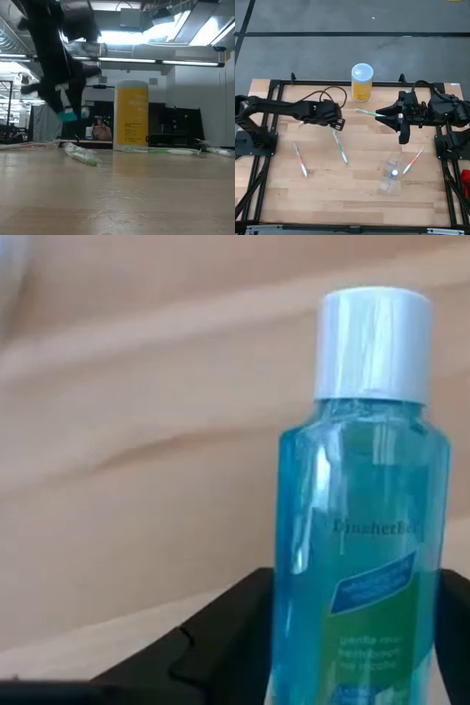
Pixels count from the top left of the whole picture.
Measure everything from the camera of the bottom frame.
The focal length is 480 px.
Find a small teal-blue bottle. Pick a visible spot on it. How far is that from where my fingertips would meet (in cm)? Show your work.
Where the fingertips would meet: at (350, 589), depth ≈ 11.0 cm
Small teal-blue bottle: at (360, 568), depth ≈ 9.1 cm
Forward = object depth - fingertip depth = 9.1 - 11.0 = -1.9 cm
Right of the fingertips ≈ 0.0 cm
Down from the fingertips ≈ -0.7 cm
Total distance = √(forward² + right² + down²) = √((-1.9)² + 0.0² + (-0.7)²) = 2.0 cm
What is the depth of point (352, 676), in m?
0.093
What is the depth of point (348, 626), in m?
0.092
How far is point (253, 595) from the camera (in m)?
0.089
